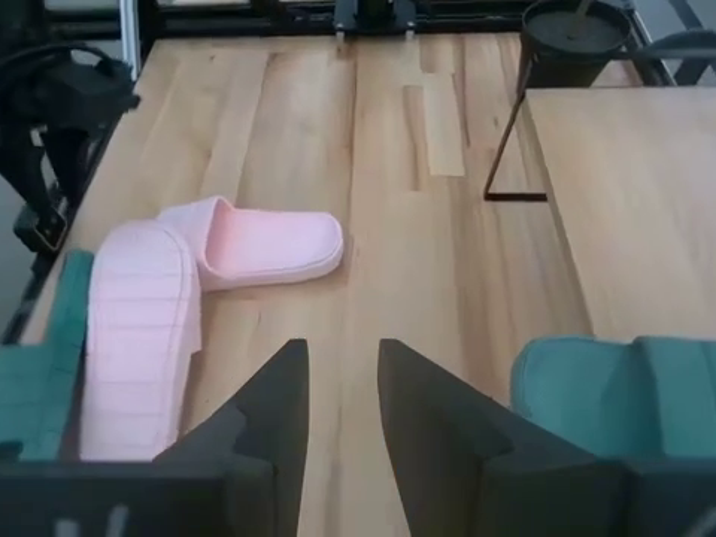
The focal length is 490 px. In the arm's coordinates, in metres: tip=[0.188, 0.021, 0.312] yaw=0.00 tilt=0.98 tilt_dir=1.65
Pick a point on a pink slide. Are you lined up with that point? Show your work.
Pink slide: pixel (255, 246)
Spot straight below the gripper: (365, 535)
Gap right in the image ≈ -0.096 m
Gap up in the image ≈ 0.265 m
Image right, in the arm's axes = (cos(yaw), sin(yaw)) = (cos(0.00), sin(0.00)) = (1.000, 0.000)
Image up, in the arm's axes = (-sin(yaw), cos(yaw)) = (0.000, 1.000)
Move = gap right * image right + gap up * image up = -0.096 * (1.000, 0.000) + 0.265 * (0.000, 1.000) = (-0.096, 0.265) m
New position = tip + move = (0.188, 0.021) + (-0.096, 0.265) = (0.092, 0.286) m
Distance to move = sqrt((-0.096)^2 + 0.265^2) = 0.282 m
Lined up (within 0.02 m)? 0.282 >= 0.02, so no
